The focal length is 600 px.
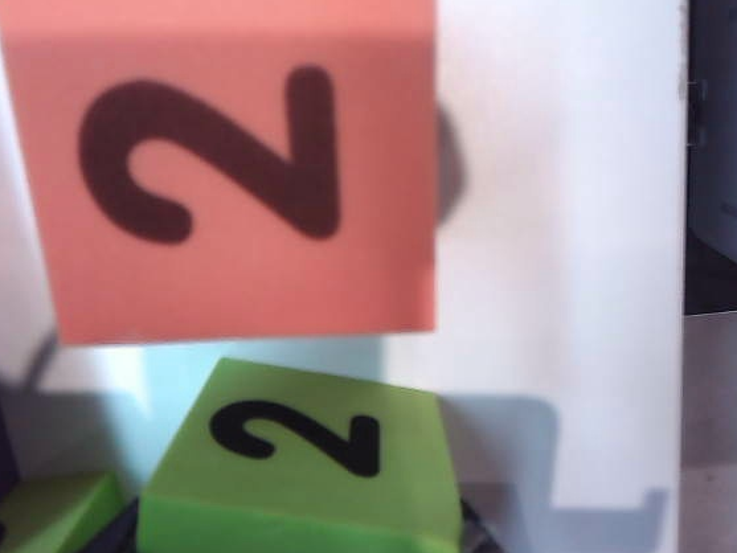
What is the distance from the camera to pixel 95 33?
6.8cm

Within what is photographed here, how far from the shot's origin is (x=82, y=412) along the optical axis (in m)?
0.14

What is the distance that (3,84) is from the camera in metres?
0.12

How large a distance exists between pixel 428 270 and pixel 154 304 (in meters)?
0.04

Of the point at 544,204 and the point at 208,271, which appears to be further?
the point at 544,204

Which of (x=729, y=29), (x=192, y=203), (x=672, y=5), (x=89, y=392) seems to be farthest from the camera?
(x=729, y=29)

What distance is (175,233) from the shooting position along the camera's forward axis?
74 millimetres

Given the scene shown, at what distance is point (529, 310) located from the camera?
13.2cm

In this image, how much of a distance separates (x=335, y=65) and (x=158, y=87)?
2.1 cm

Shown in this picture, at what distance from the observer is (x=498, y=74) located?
11.8 cm

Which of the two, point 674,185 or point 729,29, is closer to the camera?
point 674,185

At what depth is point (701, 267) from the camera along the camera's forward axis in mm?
774

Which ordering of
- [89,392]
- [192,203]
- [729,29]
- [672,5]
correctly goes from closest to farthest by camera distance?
[192,203] → [672,5] → [89,392] → [729,29]

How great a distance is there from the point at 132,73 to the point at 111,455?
4.04 inches

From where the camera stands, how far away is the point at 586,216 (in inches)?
4.96

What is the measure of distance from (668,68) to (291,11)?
0.276 feet

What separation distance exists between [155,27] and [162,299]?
33 mm

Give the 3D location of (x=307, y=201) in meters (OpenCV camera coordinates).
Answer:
(-0.007, -0.009, 0.074)

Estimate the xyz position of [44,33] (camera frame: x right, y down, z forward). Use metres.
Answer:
(-0.037, -0.028, 0.068)

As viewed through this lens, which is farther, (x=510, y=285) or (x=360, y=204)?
(x=510, y=285)

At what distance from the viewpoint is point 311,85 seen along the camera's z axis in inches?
2.74

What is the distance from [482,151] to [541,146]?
12 mm

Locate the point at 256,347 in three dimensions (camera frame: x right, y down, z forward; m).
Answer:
(-0.025, 0.016, 0.133)
